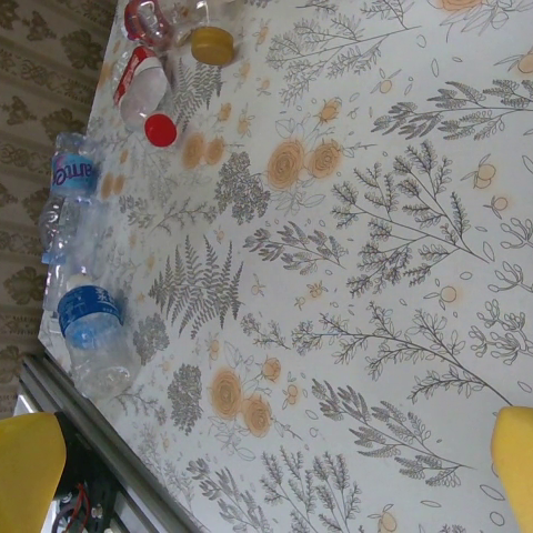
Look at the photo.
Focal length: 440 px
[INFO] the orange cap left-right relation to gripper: left
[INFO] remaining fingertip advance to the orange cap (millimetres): 392
